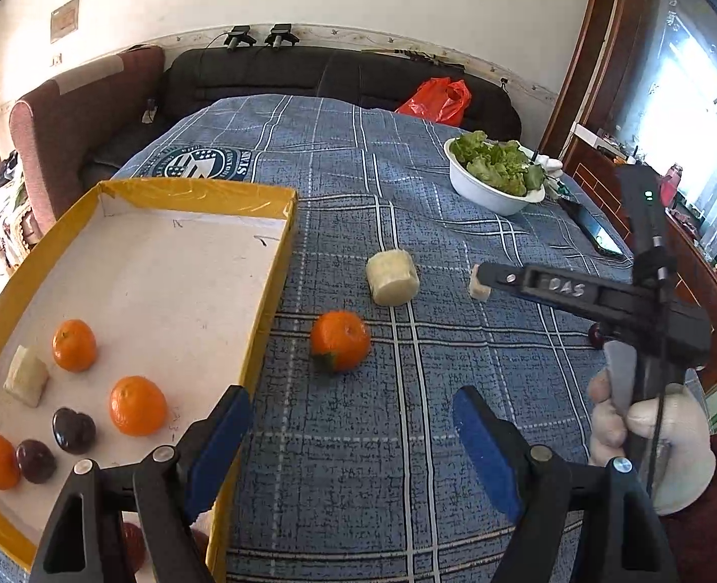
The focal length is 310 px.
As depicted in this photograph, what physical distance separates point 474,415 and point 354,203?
0.263 m

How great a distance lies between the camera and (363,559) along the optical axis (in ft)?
0.378

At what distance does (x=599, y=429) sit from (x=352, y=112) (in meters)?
0.656

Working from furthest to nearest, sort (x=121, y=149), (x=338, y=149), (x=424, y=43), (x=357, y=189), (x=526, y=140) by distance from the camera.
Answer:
(x=526, y=140) → (x=424, y=43) → (x=121, y=149) → (x=338, y=149) → (x=357, y=189)

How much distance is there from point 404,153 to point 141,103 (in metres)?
1.474

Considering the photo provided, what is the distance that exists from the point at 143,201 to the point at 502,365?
365mm

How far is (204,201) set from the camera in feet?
0.853

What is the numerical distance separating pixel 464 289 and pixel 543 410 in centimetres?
12.8

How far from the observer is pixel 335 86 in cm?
120.8

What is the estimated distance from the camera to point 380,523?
13.1 cm

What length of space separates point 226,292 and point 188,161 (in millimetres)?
254

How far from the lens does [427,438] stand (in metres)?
0.171

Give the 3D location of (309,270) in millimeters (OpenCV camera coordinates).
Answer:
(-40, -17, 251)

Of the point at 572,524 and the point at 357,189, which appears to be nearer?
the point at 572,524

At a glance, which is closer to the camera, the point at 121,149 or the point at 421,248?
the point at 421,248

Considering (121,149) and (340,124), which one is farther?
(121,149)

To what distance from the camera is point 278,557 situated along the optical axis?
108 millimetres

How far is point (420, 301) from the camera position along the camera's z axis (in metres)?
0.248

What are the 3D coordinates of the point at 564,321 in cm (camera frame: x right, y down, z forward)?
(21.0, 2.8, 26.5)

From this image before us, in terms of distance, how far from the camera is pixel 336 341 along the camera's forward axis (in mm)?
175

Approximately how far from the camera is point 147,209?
25.7 cm

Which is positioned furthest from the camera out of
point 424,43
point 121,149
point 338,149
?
point 424,43

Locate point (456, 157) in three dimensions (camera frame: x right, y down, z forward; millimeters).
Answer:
(128, -176, 366)
